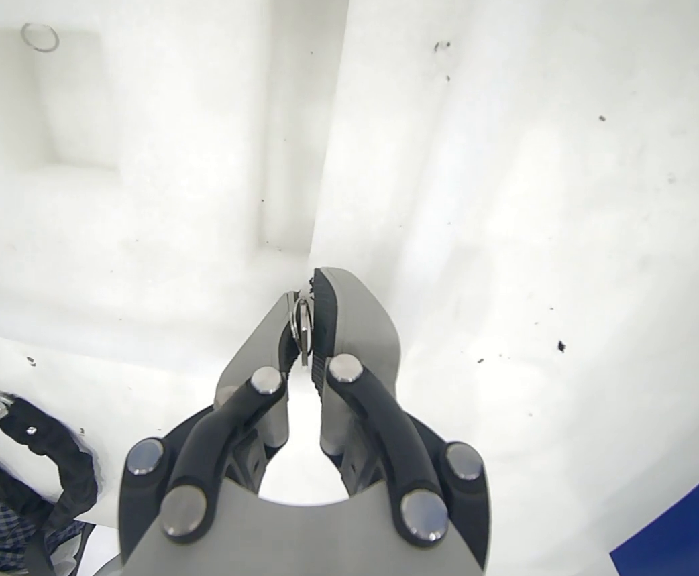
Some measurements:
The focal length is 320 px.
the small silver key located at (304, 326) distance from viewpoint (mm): 109
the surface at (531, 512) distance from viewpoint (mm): 300
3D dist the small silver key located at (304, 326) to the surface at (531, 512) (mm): 332
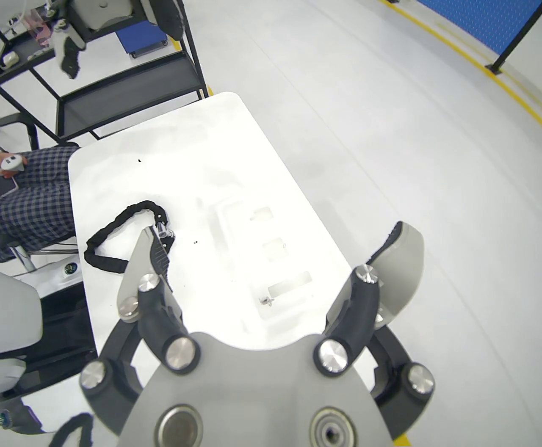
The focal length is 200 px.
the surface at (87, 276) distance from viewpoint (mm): 479
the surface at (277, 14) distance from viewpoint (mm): 1993
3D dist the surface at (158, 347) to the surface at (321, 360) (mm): 50
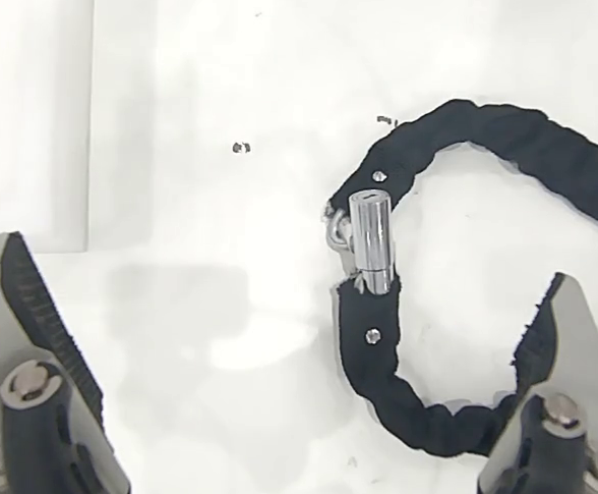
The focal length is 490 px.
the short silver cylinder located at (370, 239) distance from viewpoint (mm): 230
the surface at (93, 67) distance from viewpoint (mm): 256
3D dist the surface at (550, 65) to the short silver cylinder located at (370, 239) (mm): 161
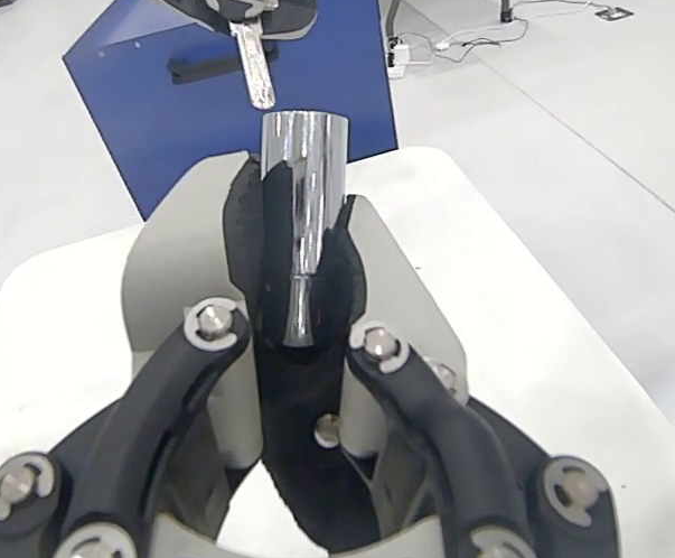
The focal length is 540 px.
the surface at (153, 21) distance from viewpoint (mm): 671
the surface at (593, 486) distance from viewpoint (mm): 79
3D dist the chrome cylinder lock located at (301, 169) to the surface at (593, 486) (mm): 77
